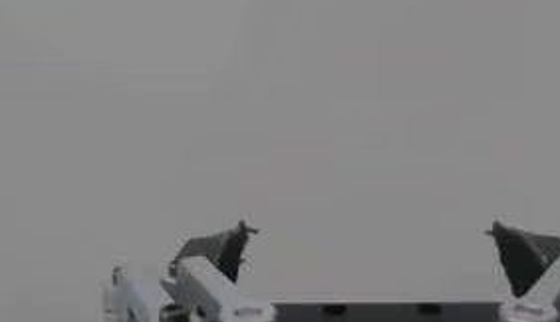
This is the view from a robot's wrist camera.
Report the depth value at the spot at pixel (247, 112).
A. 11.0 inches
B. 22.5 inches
B
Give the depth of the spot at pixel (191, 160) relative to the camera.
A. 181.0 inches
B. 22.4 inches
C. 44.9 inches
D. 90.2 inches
B
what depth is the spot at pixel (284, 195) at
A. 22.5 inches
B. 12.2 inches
A
